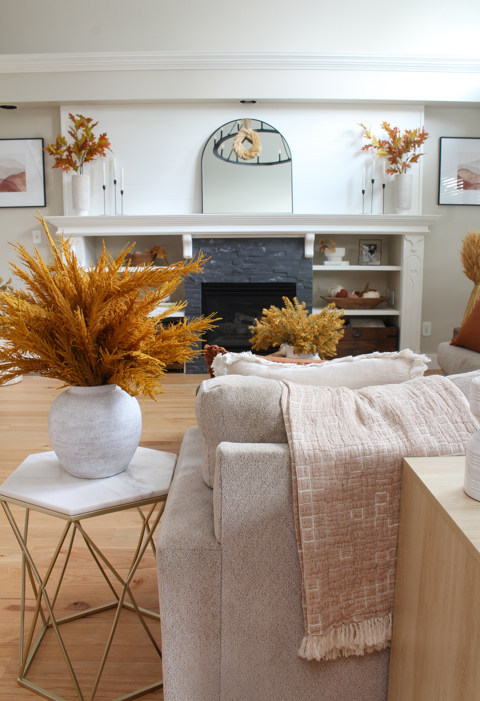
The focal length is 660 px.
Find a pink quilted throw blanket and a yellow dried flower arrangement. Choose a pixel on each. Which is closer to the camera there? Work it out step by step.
Pink quilted throw blanket: at (359, 497), depth ≈ 155.6 cm
Yellow dried flower arrangement: at (299, 329), depth ≈ 304.6 cm
Compare the depths: 155.6 < 304.6
Closer to the camera: pink quilted throw blanket
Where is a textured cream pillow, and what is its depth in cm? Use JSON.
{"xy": [329, 369], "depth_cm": 193.4}
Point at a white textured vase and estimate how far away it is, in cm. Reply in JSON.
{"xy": [95, 430], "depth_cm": 171.6}
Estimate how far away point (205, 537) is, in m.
1.555
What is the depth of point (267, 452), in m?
1.555
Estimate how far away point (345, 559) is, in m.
1.563
